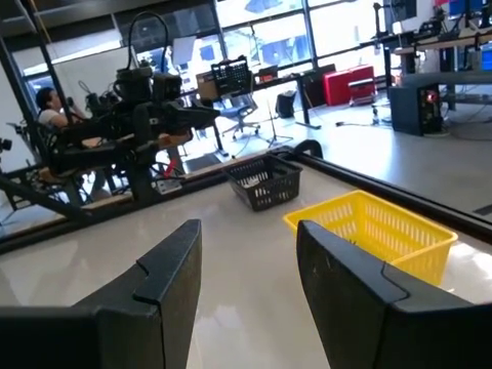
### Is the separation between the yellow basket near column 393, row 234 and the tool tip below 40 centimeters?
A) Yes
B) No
A

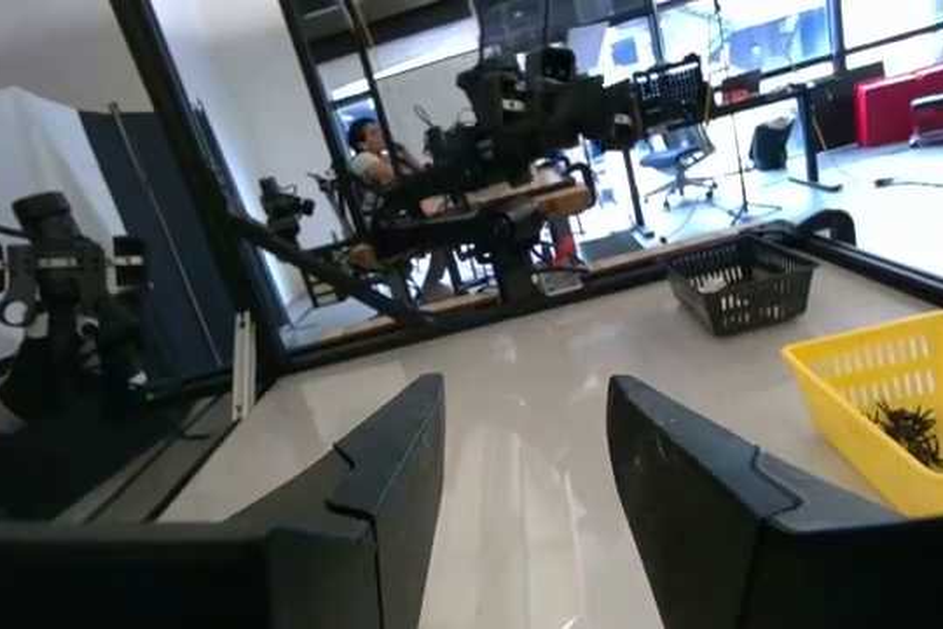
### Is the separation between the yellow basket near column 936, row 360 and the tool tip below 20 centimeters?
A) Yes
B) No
B

